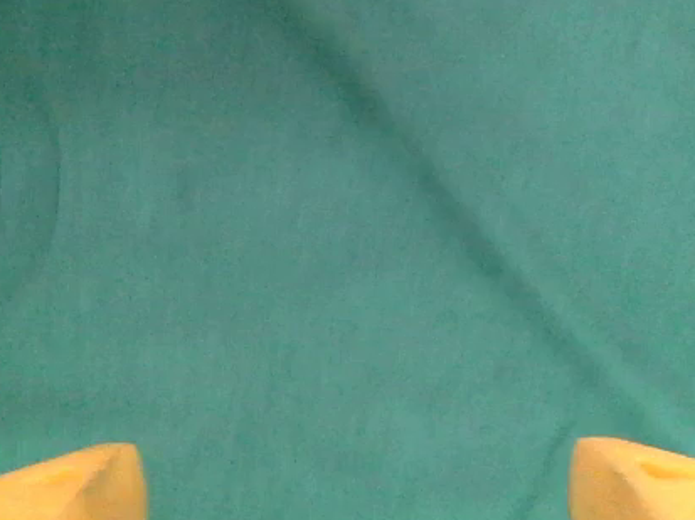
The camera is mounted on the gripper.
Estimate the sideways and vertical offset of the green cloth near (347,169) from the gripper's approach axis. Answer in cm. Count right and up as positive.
[-0.1, -3.4]
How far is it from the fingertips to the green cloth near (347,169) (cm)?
21.5
